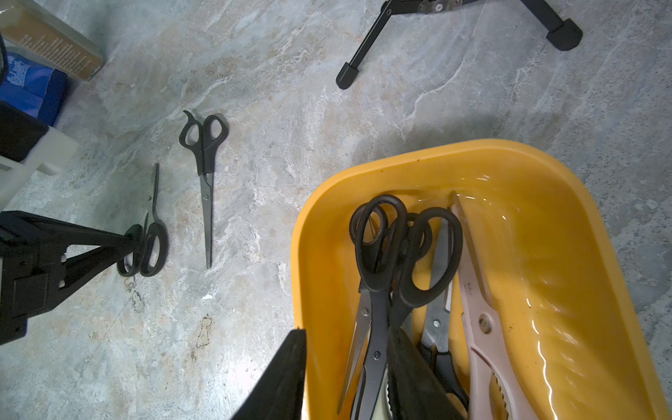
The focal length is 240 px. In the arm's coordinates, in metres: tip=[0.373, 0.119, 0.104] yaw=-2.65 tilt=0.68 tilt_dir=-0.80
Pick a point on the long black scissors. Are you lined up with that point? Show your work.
Long black scissors: pixel (388, 312)
Going straight down, the gripper lands at: (365, 304)
Gap right in the image ≈ 0.016 m
Gap up in the image ≈ -0.004 m
Image right, in the arm's axes = (cos(yaw), sin(yaw)) = (cos(-2.65), sin(-2.65)) = (-0.882, -0.472)
Image up, in the arm's axes = (-sin(yaw), cos(yaw)) = (0.472, -0.882)
Move = gap right · image right + gap up · image up = 0.016 · (-0.882, -0.472) + (-0.004) · (0.472, -0.882) = (-0.016, -0.004) m
Target = tip + move = (0.373, 0.119) + (-0.016, -0.004) = (0.357, 0.115) m
Length of the move = √((-0.016)² + (-0.004)²) = 0.016 m
Lined up (within 0.02 m)? 0.016 < 0.02, so yes
